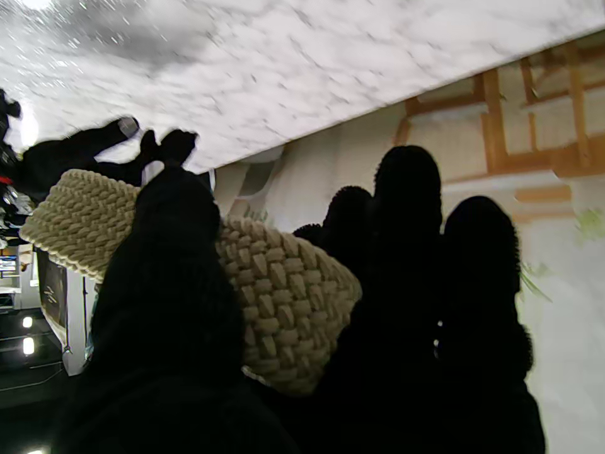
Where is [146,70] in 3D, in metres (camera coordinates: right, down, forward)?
(-0.192, -0.192, 0.437)

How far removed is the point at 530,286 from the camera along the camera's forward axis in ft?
1.411

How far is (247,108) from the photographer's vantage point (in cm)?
55.2

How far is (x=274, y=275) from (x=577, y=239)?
471 millimetres

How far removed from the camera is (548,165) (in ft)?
1.455

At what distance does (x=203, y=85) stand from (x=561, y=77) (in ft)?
1.554

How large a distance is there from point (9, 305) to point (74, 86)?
22.955 ft

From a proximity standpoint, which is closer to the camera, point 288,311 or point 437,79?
point 288,311

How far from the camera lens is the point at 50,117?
0.593m

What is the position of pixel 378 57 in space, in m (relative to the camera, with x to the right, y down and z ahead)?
(0.088, -0.195, 0.402)

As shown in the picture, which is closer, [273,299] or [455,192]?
[273,299]

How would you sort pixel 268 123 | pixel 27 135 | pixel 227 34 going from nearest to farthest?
pixel 227 34 < pixel 268 123 < pixel 27 135

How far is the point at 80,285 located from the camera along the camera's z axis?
3.086m

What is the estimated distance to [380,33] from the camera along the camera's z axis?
14.06 inches

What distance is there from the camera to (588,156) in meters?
0.417

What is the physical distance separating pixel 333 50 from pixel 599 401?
497 millimetres

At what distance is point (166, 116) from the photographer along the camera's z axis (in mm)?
592

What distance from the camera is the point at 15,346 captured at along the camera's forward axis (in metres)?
5.692

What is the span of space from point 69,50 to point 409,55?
0.380 m

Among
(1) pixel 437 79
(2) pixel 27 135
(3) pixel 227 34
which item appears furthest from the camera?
(2) pixel 27 135

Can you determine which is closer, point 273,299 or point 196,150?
point 273,299

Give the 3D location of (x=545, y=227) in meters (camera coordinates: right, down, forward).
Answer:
(0.313, 0.001, 0.431)

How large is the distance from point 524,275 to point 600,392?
0.150 meters
